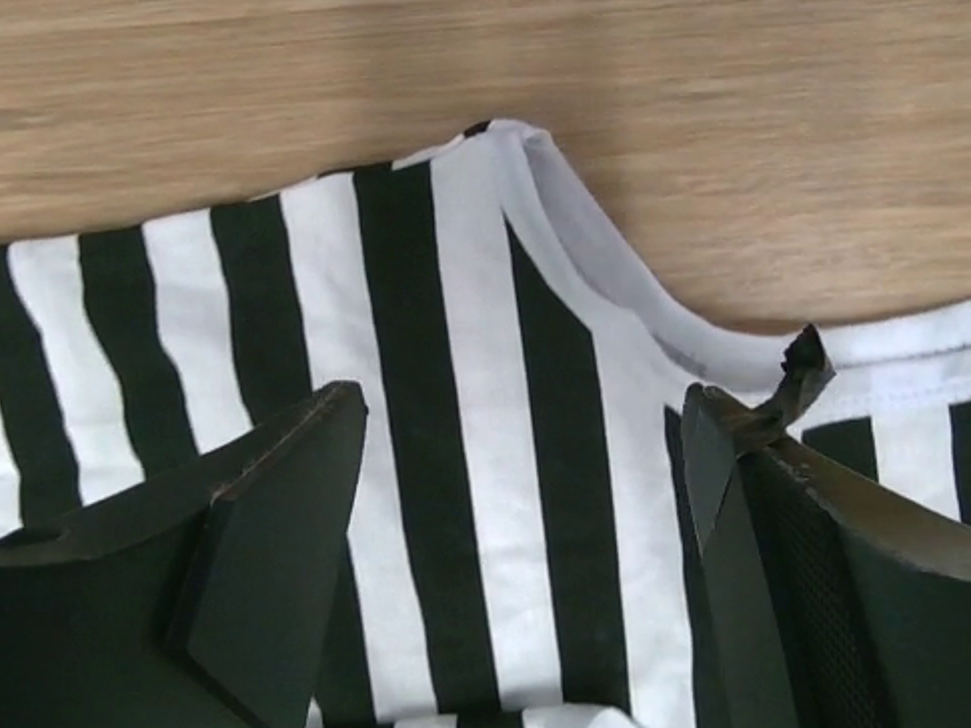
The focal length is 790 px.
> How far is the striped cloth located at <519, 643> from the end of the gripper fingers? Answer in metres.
approx 0.109 metres
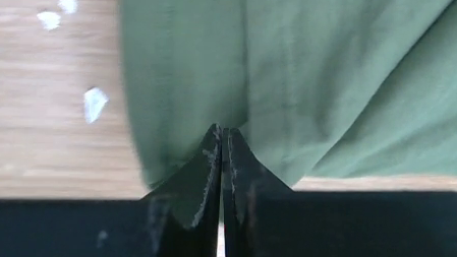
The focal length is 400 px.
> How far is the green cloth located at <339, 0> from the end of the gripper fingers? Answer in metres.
approx 0.081 metres
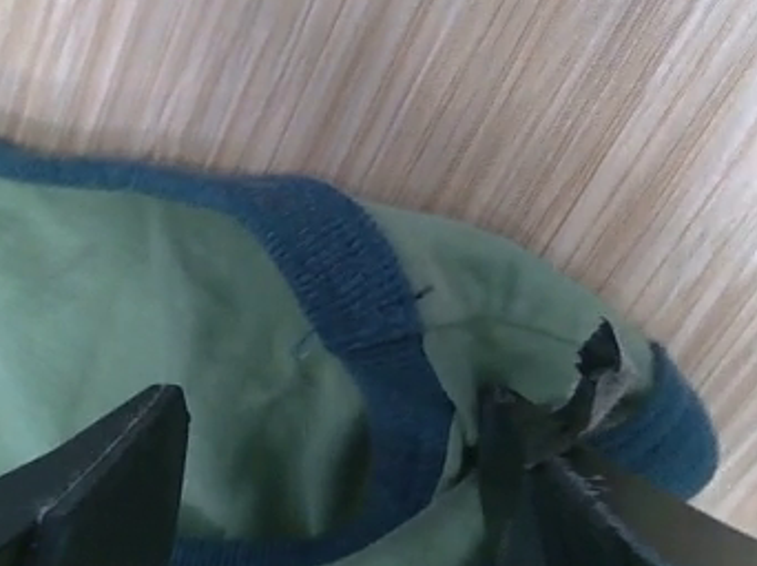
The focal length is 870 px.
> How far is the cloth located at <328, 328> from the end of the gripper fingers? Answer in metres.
approx 0.016 metres
